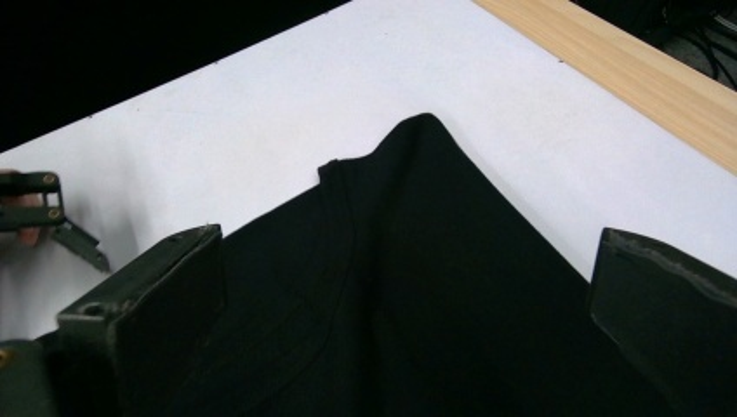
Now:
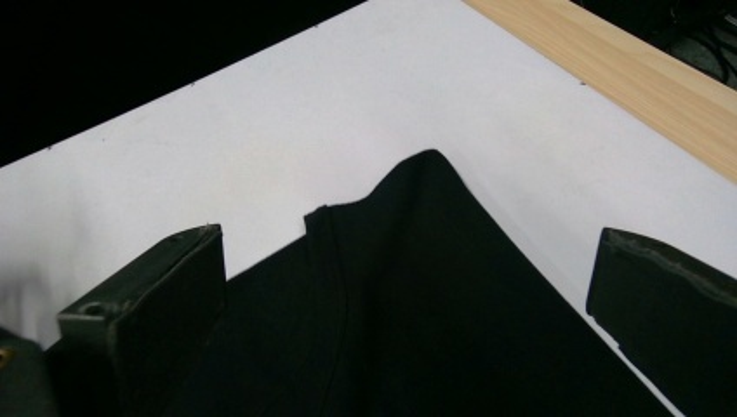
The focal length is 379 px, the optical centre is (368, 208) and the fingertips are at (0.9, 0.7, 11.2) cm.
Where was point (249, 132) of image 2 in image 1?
[268, 103]
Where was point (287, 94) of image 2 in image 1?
[301, 71]
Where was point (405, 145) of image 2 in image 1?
[404, 110]
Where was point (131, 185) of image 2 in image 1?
[165, 146]
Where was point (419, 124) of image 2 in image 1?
[417, 94]
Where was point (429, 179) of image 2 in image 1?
[425, 138]
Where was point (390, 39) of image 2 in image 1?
[392, 24]
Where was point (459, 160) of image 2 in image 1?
[451, 123]
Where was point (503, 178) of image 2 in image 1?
[490, 139]
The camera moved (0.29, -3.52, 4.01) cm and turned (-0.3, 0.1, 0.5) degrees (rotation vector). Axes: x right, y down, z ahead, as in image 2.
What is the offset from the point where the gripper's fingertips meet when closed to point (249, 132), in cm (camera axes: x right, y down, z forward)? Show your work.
In image 1: (268, 103)
Lens distortion: small
Without the rotation = (268, 103) rotated by (0.3, -0.1, -0.5) degrees = (266, 102)
Parallax in y = 102 − 132 = -30 px
Pixels from centre = 102 − 208 = -106 px
Depth = (focal length × move down − pixels from centre × move ahead) ÷ parallax = (379 × (-3.52) − (-106) × 4.01) ÷ (-30) = (-1334.08 − (-425.06)) ÷ (-30) = -909.02 ÷ (-30) = 30.3 cm
Right of the camera = (x − centre x) × depth ÷ focal length = (249 − 368) × 30.3 ÷ 379 = -9.5 cm
Down from the camera = (y − centre y) × depth ÷ focal length = (132 − 208) × 30.3 ÷ 379 = -6.1 cm
Offset = (right, down, depth) − fingertips = (-9.5, -6.1, 30.3) − (0.9, 0.7, 11.2) = (-10.4, -6.8, 19.1) cm
Would the fingertips close on that exact spot? no
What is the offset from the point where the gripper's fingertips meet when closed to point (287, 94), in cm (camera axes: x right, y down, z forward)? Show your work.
In image 1: (301, 71)
Lens distortion: small
Without the rotation = (301, 71) rotated by (0.3, -0.1, -0.5) degrees = (299, 69)
Parallax in y = 69 − 94 = -25 px
Pixels from centre = 69 − 208 = -139 px
Depth = (focal length × move down − pixels from centre × move ahead) ÷ parallax = (379 × (-3.52) − (-139) × 4.01) ÷ (-25) = (-1334.08 − (-557.39)) ÷ (-25) = -776.69 ÷ (-25) = 31.1 cm
Right of the camera = (x − centre x) × depth ÷ focal length = (287 − 368) × 31.1 ÷ 379 = -6.6 cm
Down from the camera = (y − centre y) × depth ÷ focal length = (94 − 208) × 31.1 ÷ 379 = -9.4 cm
Offset = (right, down, depth) − fingertips = (-6.6, -9.4, 31.1) − (0.9, 0.7, 11.2) = (-7.5, -10.1, 19.9) cm
Would the fingertips close on that exact spot? no
